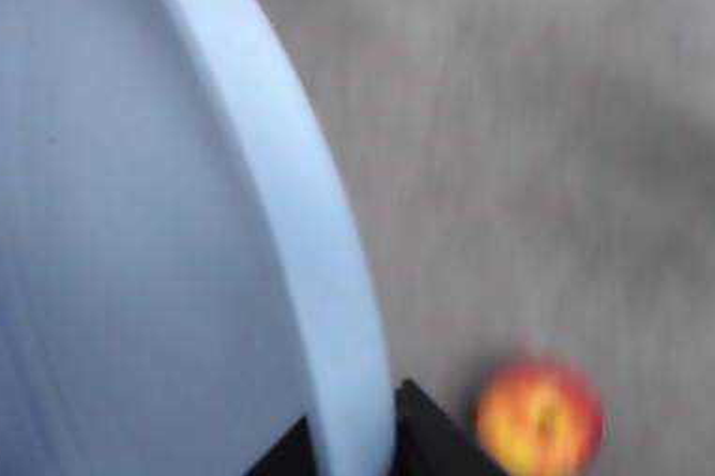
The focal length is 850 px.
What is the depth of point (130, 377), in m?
0.208
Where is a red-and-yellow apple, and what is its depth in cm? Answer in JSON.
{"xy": [537, 424], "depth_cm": 52.9}
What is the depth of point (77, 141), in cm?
19.4
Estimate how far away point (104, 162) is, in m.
0.189
